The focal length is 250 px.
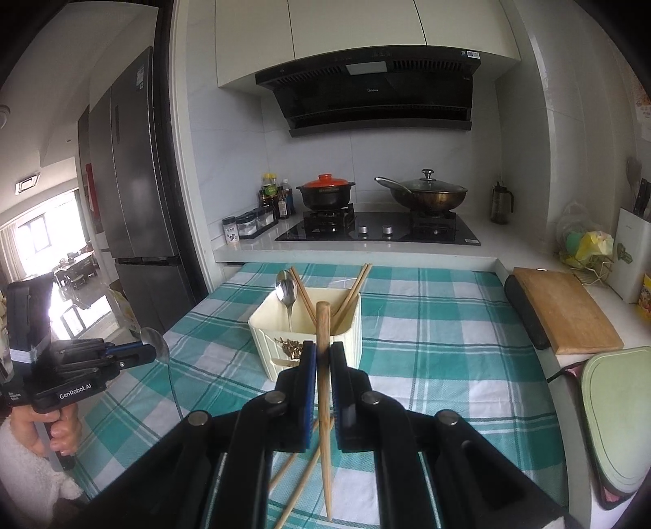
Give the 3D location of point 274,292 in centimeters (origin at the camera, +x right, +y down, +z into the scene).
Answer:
(-8.6, 2.0, 45.5)

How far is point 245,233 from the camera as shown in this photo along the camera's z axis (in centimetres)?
102.9

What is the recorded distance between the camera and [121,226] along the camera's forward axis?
1.06 meters

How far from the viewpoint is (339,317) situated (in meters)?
0.41

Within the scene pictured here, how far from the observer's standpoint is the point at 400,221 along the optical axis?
1020 mm

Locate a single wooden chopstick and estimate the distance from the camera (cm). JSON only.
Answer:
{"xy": [323, 325], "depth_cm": 13.3}

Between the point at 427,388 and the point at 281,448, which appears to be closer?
the point at 281,448

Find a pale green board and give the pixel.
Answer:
[618,414]

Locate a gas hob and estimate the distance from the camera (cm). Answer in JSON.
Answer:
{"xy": [378, 232], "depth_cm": 91.0}

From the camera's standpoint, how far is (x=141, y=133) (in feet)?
2.40

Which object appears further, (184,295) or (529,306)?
(184,295)

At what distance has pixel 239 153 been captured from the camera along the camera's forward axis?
1048mm

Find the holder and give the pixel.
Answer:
(346,330)

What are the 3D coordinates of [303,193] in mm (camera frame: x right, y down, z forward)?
(-74, -374, 1013)

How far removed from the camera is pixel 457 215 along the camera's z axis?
1.04 meters

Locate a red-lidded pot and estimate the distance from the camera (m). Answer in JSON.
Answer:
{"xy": [325, 191], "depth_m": 0.948}

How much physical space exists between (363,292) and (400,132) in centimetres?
89.2

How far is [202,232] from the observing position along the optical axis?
0.89 m

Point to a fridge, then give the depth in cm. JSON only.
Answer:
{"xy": [130, 162], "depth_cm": 83.0}

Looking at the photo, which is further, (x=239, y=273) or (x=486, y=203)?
(x=486, y=203)

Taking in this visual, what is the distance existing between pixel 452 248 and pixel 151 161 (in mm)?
1197

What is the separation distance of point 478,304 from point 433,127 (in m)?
0.93

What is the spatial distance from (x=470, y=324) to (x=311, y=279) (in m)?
0.46
